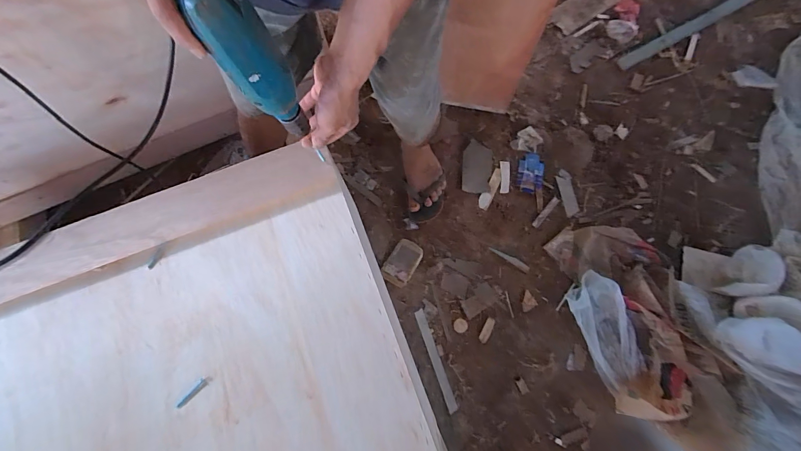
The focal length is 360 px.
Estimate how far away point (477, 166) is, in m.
1.033
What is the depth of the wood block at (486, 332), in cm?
94.0
